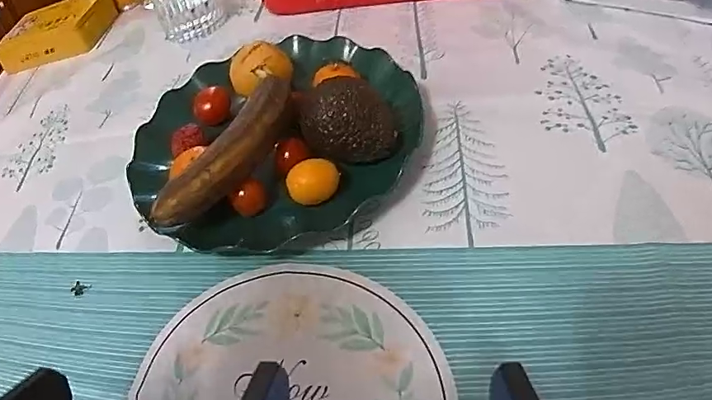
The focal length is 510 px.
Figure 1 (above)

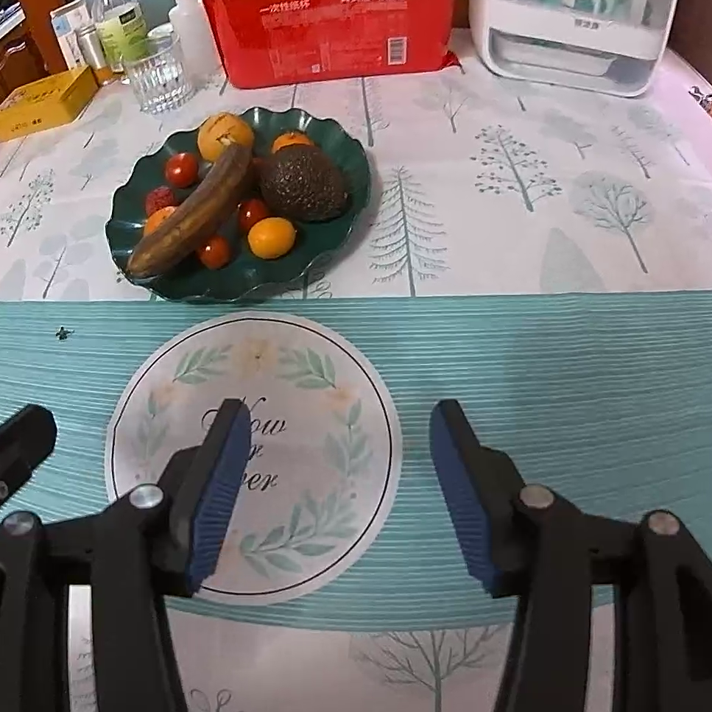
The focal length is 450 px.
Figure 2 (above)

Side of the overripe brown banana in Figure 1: left.
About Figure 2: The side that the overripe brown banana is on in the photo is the left.
